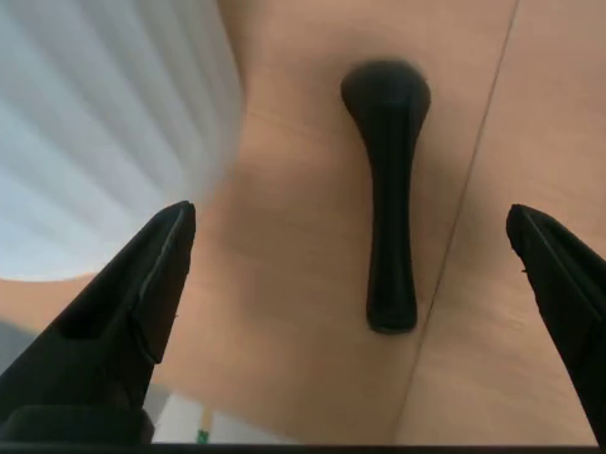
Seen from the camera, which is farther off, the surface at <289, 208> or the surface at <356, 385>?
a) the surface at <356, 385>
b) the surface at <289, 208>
b
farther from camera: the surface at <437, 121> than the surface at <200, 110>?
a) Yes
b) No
a
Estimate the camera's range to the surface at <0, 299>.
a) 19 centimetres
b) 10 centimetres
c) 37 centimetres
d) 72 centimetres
a
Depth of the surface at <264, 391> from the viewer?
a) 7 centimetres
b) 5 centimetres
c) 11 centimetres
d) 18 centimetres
d
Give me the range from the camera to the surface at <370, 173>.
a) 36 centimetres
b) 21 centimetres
b
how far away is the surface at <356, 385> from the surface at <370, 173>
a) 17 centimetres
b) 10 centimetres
b
